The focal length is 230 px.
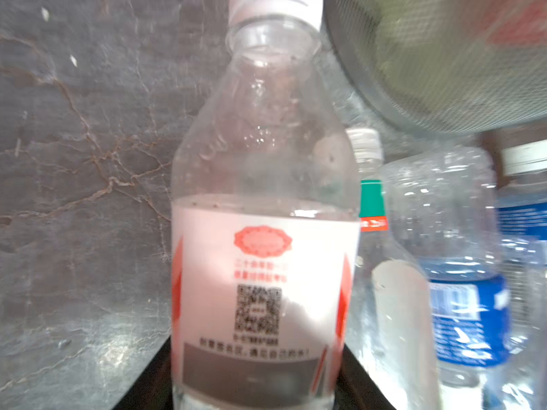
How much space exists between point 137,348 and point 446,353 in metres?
0.185

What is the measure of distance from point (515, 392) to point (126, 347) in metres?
0.255

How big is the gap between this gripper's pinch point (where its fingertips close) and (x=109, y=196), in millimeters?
112

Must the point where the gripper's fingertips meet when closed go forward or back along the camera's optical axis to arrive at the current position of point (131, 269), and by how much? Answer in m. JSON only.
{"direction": "forward", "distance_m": 0.038}

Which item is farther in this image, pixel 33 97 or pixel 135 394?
pixel 33 97

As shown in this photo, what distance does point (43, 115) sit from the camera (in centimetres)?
12.1

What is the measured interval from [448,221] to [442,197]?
1.4cm

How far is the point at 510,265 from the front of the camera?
0.583 feet

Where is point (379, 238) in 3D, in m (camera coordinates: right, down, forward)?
(0.061, 0.019, 0.140)

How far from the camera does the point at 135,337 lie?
0.434 ft

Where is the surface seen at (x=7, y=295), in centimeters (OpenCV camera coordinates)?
(-14.4, 4.6, 11.2)

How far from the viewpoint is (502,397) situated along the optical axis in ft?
0.562

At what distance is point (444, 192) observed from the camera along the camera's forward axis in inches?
5.96

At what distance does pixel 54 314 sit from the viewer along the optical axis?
119mm

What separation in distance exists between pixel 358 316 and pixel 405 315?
0.057 metres

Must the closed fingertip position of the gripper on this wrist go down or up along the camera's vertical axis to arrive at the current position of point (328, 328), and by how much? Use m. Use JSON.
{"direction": "up", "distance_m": 0.018}

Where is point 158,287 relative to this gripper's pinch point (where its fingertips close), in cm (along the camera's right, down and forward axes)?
(-6.4, -0.2, 4.3)

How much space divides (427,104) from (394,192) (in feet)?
0.242

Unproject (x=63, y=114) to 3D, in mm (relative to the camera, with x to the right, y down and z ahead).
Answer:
(-125, -50, 124)

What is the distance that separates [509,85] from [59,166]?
10.53 inches

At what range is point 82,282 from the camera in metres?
0.124

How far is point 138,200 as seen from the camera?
0.136 metres

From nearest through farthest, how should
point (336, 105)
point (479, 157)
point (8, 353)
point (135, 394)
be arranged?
point (135, 394)
point (8, 353)
point (479, 157)
point (336, 105)

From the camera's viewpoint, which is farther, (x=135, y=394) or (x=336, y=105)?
(x=336, y=105)

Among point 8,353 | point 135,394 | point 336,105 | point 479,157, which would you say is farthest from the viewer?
point 336,105

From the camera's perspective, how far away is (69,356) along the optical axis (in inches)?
4.73

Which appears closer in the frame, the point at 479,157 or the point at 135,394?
the point at 135,394
